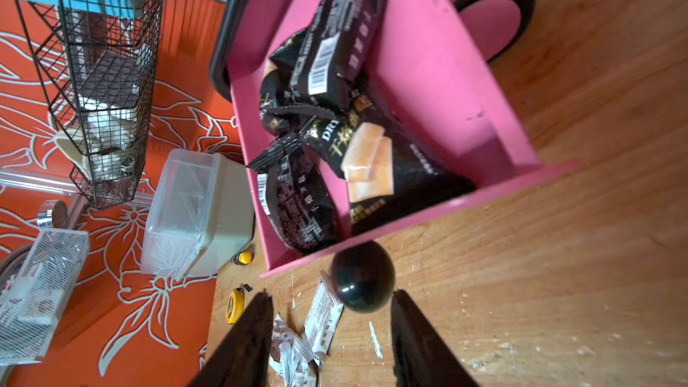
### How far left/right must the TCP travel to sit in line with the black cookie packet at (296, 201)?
2.2 centimetres to the left or so.

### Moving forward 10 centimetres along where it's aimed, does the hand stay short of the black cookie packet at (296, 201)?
No

